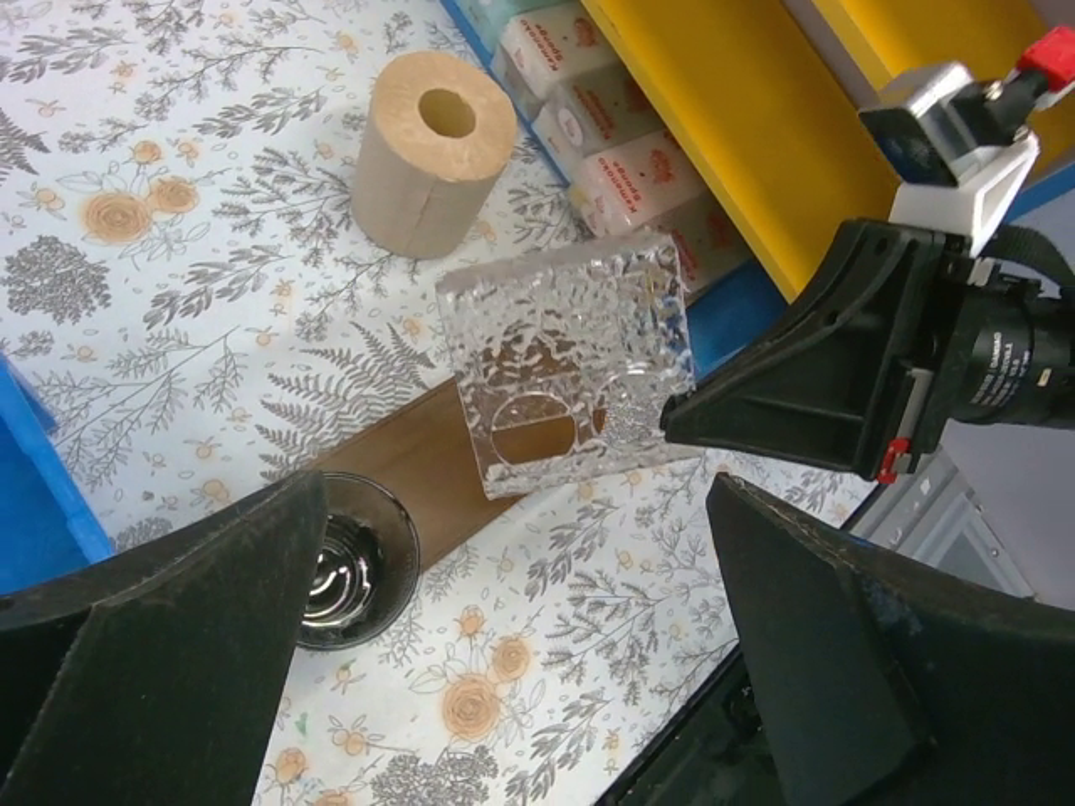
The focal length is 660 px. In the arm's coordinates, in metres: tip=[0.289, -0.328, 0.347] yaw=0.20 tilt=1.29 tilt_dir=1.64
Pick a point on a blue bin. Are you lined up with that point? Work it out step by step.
Blue bin: at (51, 533)
Where the gripper would land if lowered straight down: (346, 591)
Offset right in the image ~ -0.157 m
Offset up in the image ~ 0.034 m
Image right, in the arm's axes = (cos(yaw), sin(yaw)) = (cos(0.20), sin(0.20)) = (0.980, 0.199)
Image up, in the arm's axes = (-sin(yaw), cos(yaw)) = (-0.199, 0.980)
Move = offset right * image right + offset up * image up = -0.157 * (0.980, 0.199) + 0.034 * (-0.199, 0.980) = (-0.161, 0.002) m
New position = tip + move = (0.289, -0.328) + (-0.161, 0.002) = (0.128, -0.326) m
Length of the move = sqrt((-0.161)**2 + 0.002**2) = 0.161 m
Lined up (within 0.02 m)? 0.161 >= 0.02, so no
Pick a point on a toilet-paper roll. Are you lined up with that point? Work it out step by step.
Toilet-paper roll: at (439, 141)
Where the gripper would land if lowered straight down: (346, 591)
Offset right in the image ~ 0.027 m
Offset up in the image ~ 0.288 m
Image right, in the arm's axes = (cos(yaw), sin(yaw)) = (cos(0.20), sin(0.20)) = (0.980, 0.199)
Image up, in the arm's axes = (-sin(yaw), cos(yaw)) = (-0.199, 0.980)
Move = offset right * image right + offset up * image up = 0.027 * (0.980, 0.199) + 0.288 * (-0.199, 0.980) = (-0.031, 0.288) m
New position = tip + move = (0.289, -0.328) + (-0.031, 0.288) = (0.258, -0.040) m
Length of the move = sqrt((-0.031)**2 + 0.288**2) = 0.290 m
Lined up (within 0.02 m)? 0.290 >= 0.02, so no
